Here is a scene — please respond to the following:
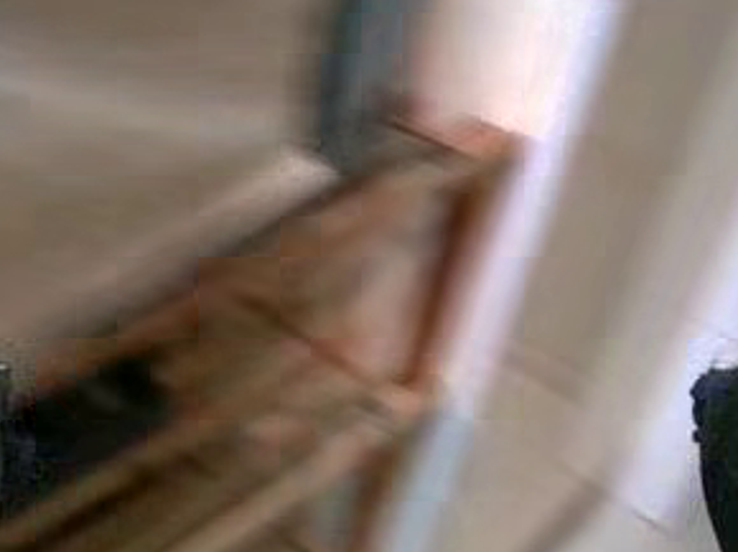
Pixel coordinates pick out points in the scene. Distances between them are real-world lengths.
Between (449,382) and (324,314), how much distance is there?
124mm

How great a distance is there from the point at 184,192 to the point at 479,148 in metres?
0.219

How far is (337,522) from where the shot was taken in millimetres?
790

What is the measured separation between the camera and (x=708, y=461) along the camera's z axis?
3.97 inches

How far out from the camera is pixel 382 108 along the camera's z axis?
1.868ft

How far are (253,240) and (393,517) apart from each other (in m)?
0.393

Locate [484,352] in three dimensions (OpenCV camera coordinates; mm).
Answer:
(80, 54, 739)

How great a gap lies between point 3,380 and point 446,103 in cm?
50.1

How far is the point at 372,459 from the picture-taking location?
0.752m

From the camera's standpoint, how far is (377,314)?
2.186ft

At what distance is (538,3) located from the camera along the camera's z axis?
0.549 m

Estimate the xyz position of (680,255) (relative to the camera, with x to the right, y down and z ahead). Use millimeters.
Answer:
(310, -20, 1070)

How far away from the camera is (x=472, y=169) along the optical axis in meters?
0.602

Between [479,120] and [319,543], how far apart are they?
1.224 ft

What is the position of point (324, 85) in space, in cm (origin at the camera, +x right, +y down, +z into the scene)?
(-2.2, -9.3, 51.1)

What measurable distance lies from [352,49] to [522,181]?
0.150 m

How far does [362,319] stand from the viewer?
0.668 meters

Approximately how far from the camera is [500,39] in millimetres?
561
